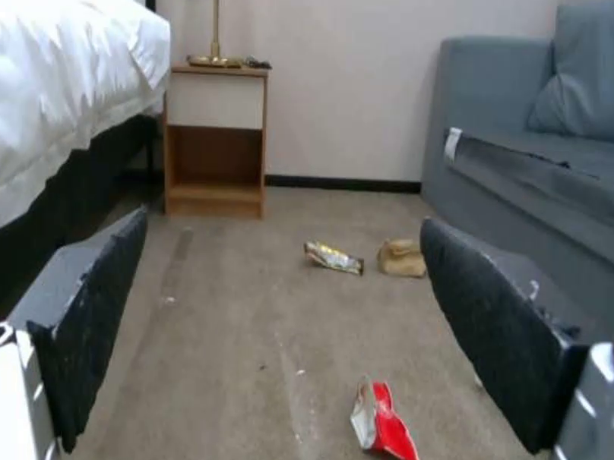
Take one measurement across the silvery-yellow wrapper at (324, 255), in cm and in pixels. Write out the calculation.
Real size ≈ 20.0 cm
Edges: (304, 248), (363, 270)
Apparent size = √((363 - 304)² + (270 - 248)²) = 63 px
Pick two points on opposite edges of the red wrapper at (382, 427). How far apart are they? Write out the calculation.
Real size ≈ 9.2 cm
Edges: (357, 439), (401, 419)
Apparent size = √((401 - 357)² + (439 - 419)²) = 48 px
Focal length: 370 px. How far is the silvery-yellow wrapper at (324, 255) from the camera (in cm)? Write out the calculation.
Distance from the camera = focal length × real size / apparent size = 370 × 20.0 / 63 = 117.5 cm
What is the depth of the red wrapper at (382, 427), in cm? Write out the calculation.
Distance from the camera = focal length × real size / apparent size = 370 × 9.2 / 48 = 70.9 cm
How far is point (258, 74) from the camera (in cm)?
136.9
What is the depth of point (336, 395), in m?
0.77
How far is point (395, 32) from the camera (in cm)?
172.3
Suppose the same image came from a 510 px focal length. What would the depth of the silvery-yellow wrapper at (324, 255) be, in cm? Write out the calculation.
Distance from the camera = focal length × real size / apparent size = 510 × 20.0 / 63 = 161.9 cm
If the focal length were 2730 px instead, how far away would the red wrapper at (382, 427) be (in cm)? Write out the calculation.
Distance from the camera = focal length × real size / apparent size = 2730 × 9.2 / 48 = 523.2 cm
